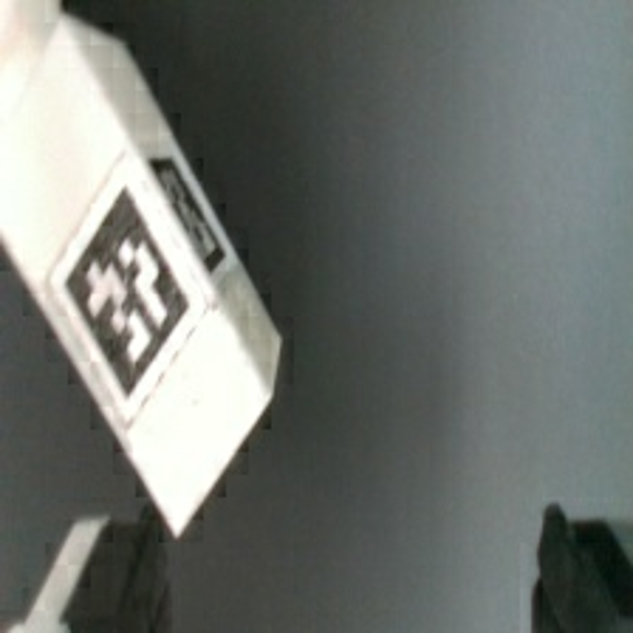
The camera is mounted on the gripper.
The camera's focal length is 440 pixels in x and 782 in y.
How far does the tagged block at column 142, row 298 lie from the point of view of this shot?
Answer: Its depth is about 3.9 inches.
How far does pixel column 462, row 402 lie from the point of view of this shot?
Answer: Its depth is about 5.3 inches.
How far does pixel column 4, row 450 lie from the point of view of this shot?
Answer: Its depth is about 5.3 inches.
How far does pixel column 170, row 515 lie from the point of view of this shot?
Answer: Its depth is about 4.2 inches.
How far does pixel column 32, row 303 lie from the point of view of this shot?
Answer: Its depth is about 5.1 inches.
How far does pixel column 83, row 411 lie from the point of view of this shot?
Answer: Its depth is about 5.3 inches.
I want the one farther from the camera, pixel column 589, row 495 or pixel column 227, row 354.
Answer: The farther one is pixel column 589, row 495.
